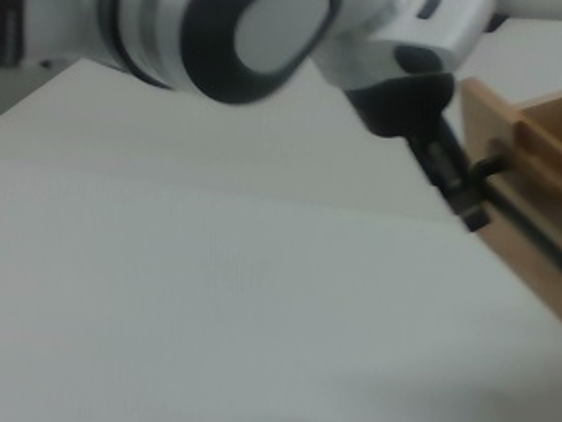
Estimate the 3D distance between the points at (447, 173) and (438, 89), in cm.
6.0
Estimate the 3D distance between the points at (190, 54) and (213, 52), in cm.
1.4
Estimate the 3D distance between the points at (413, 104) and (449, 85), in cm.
3.4
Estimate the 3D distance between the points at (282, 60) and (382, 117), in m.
0.13
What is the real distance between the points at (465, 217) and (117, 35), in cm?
30.7
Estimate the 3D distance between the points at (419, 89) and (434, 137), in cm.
4.1
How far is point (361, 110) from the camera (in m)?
0.81
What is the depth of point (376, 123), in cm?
81.5
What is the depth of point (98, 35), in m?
0.75
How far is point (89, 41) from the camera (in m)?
0.75
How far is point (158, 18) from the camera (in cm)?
68.6
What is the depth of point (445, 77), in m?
0.81
